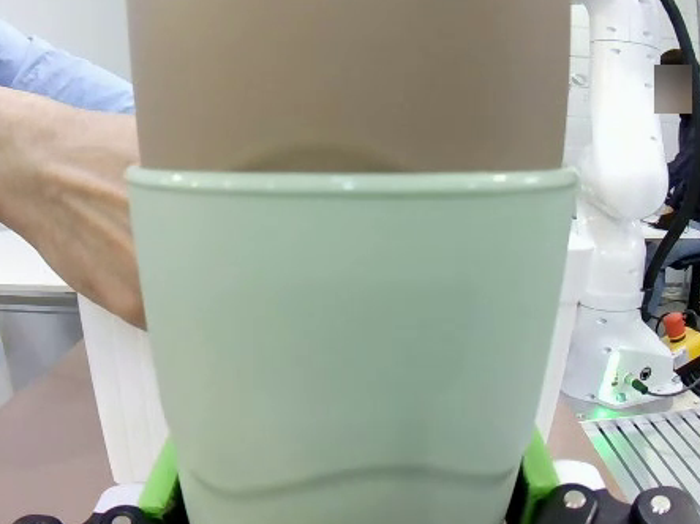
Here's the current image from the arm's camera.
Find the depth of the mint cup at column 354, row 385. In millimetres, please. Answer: 76 mm
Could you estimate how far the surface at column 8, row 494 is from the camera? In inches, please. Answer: 15.2 in
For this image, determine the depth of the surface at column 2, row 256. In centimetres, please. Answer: 130.7 cm
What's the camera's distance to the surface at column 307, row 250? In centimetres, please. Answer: 7.0 cm
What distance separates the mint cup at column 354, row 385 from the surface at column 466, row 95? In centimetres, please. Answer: 4.1 cm
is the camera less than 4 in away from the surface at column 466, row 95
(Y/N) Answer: Y
